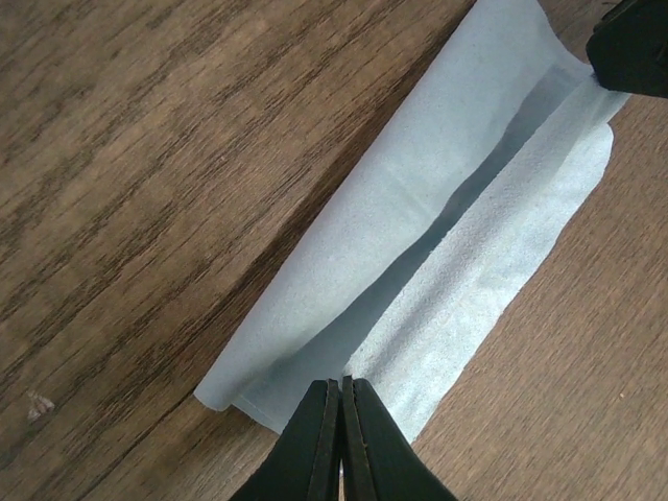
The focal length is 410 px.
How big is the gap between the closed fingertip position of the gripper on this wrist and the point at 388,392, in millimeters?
21

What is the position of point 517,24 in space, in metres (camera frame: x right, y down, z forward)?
(0.051, -0.066, 0.116)

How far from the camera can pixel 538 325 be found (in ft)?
0.426

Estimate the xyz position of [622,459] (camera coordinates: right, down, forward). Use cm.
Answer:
(10.3, 7.5, 14.7)

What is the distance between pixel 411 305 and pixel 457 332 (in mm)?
22

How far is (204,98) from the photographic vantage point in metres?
0.094

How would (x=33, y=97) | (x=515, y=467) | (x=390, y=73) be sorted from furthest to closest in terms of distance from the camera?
(x=515, y=467)
(x=390, y=73)
(x=33, y=97)

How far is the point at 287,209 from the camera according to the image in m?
0.103

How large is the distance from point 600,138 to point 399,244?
0.074 meters

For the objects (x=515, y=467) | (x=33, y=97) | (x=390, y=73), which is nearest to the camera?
(x=33, y=97)

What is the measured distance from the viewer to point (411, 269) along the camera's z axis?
112 millimetres

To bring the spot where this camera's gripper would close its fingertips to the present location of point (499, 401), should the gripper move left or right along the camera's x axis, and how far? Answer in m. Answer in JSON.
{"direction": "right", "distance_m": 0.050}

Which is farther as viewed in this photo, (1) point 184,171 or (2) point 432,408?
(2) point 432,408

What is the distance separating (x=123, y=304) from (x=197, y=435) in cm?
3.7

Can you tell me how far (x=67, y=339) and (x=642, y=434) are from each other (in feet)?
0.618

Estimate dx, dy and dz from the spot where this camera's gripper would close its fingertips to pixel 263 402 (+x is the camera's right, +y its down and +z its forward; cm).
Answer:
(-2.0, 0.3, 0.9)

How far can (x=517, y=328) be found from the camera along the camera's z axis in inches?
5.03

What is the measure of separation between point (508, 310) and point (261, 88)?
0.096 m

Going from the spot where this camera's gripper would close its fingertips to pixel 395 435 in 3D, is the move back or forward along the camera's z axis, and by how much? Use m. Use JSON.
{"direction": "back", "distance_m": 0.030}

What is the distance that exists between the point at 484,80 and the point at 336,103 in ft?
0.143

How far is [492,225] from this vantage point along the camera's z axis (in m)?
0.113

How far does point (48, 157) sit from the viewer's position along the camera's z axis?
8.6 cm

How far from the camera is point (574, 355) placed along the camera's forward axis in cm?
13.6

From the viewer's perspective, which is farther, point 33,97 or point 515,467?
point 515,467

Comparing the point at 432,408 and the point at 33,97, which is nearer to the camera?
the point at 33,97

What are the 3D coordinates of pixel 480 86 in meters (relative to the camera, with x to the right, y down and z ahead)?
(0.040, -0.047, 0.113)

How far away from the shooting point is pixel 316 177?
0.104 meters
